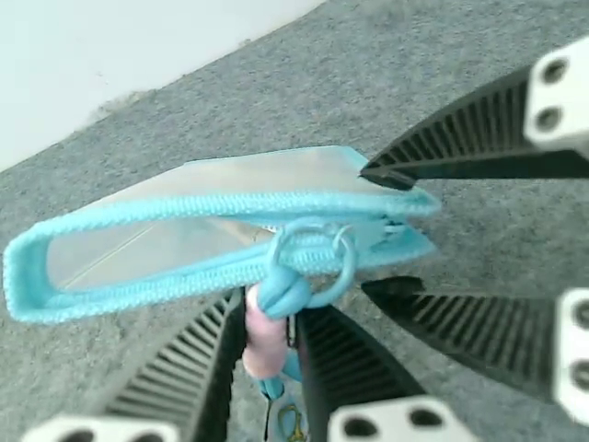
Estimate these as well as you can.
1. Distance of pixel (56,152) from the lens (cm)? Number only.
36.0
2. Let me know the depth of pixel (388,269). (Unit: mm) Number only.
221
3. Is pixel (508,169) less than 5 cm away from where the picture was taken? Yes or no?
No.
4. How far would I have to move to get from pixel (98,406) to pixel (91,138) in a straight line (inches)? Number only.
13.1
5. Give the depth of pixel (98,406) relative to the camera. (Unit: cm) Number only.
7.6
